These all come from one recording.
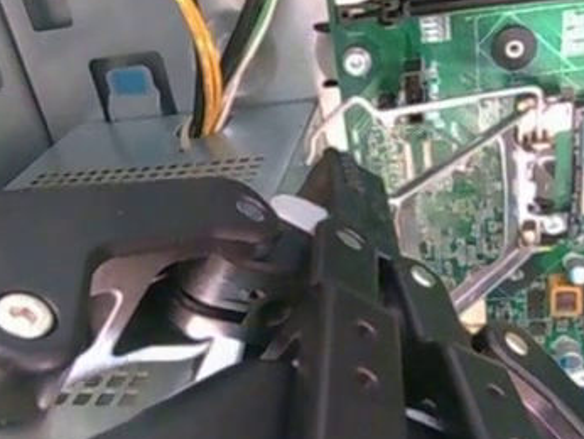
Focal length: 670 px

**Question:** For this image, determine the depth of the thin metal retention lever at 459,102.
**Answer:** 19.3 centimeters.

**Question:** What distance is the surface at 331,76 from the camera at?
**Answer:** 20.8 centimeters.

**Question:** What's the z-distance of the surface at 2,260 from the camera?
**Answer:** 7.8 centimeters.

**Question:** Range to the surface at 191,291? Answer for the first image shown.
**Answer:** 11.3 centimeters.

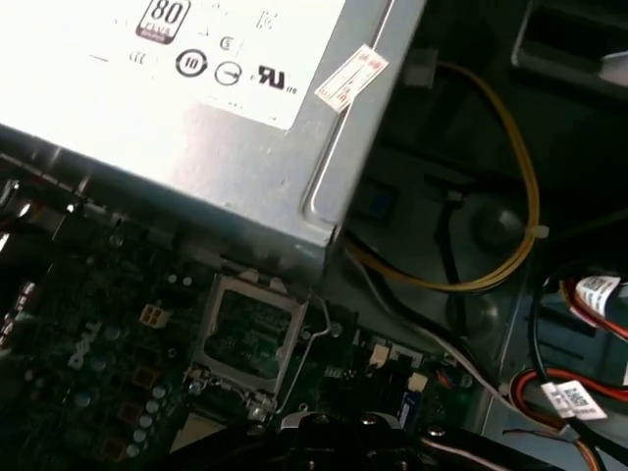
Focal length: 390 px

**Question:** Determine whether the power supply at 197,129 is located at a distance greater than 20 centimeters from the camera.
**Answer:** No.

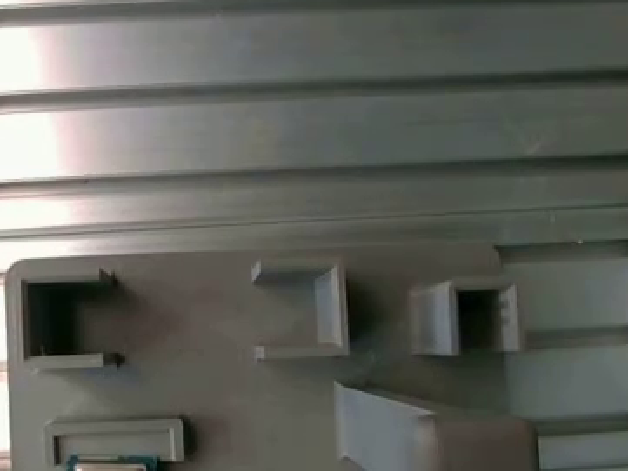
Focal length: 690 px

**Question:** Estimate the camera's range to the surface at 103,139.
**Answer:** 30.8 centimeters.

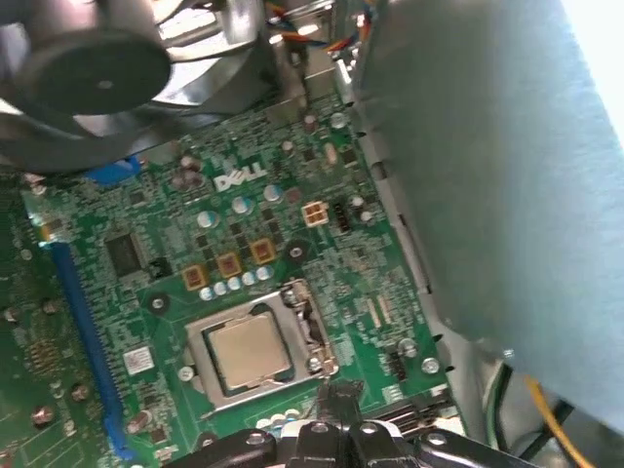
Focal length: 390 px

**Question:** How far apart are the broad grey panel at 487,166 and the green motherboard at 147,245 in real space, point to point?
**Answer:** 16.4 centimeters.

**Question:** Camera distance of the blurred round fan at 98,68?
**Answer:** 9.4 centimeters.

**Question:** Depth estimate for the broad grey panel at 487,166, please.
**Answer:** 9.8 centimeters.

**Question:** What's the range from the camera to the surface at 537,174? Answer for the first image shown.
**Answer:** 19.8 centimeters.

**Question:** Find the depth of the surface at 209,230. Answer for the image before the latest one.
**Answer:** 31.0 centimeters.

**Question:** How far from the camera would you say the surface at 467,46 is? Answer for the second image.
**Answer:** 14.2 centimeters.

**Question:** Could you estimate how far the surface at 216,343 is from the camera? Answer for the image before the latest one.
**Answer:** 29.5 centimeters.

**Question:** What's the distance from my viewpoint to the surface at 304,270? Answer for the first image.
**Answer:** 11.5 centimeters.

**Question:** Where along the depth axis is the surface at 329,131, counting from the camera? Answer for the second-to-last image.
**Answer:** 32.5 centimeters.

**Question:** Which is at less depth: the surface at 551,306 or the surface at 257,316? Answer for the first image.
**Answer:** The surface at 257,316.

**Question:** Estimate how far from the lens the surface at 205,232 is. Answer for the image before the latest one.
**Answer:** 31.0 centimeters.

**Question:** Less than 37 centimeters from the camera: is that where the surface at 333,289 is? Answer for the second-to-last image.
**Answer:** Yes.

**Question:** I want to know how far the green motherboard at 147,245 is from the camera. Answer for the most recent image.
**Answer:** 19.7 centimeters.

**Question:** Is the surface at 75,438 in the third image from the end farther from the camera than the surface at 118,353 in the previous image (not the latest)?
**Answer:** No.

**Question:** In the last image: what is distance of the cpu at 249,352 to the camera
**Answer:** 18.9 centimeters.

